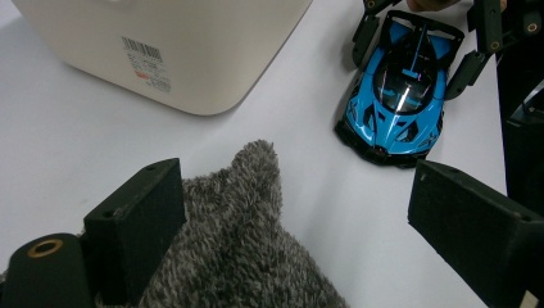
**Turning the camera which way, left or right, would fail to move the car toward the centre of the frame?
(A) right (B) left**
B

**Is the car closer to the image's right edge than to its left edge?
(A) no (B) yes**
B

